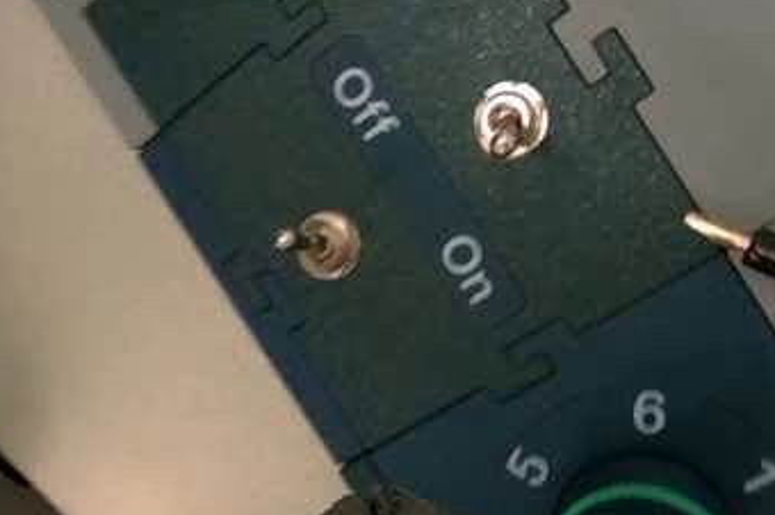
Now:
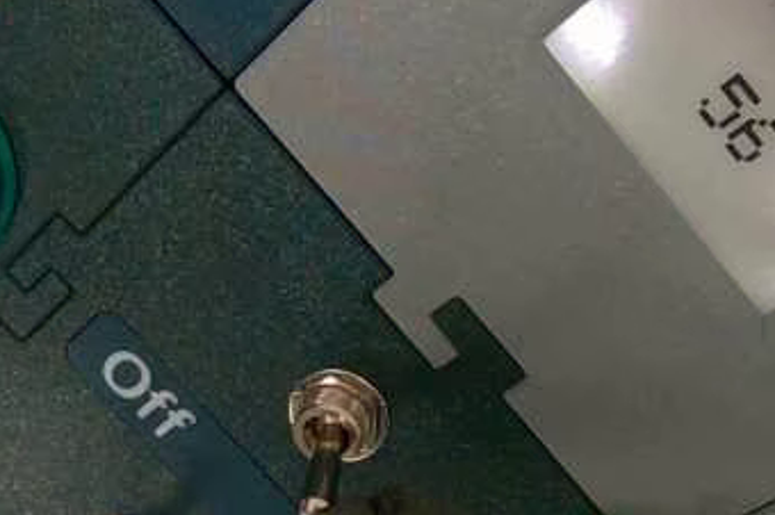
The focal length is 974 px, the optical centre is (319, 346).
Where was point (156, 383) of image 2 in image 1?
[374, 95]
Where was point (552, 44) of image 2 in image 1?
out of view
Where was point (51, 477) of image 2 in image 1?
[272, 176]
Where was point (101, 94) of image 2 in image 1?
out of view
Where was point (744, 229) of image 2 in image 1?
out of view
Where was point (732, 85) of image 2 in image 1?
out of view
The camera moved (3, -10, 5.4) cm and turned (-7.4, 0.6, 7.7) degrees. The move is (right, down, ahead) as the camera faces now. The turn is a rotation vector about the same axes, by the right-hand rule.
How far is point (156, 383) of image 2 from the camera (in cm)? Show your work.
Match in image 1: (374, 95)
Lens distortion: small
Without the rotation = (374, 95) rotated by (7.4, -0.6, -7.7) degrees = (322, -49)
Shift in y = -49 - 383 = -432 px
Pixels from centre = -49 - 346 = -395 px
Depth = (focal length · move down - pixels from centre · move ahead) / shift = (974 · (-10) - (-395) · 5.4) / (-432) = (-9740 - (-2133)) / (-432) = -7607 / (-432) = 17.6 cm
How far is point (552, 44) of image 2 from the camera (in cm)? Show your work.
Match in image 1: out of view, so can't triangulate
Depth by eye ≈ 13.6 cm
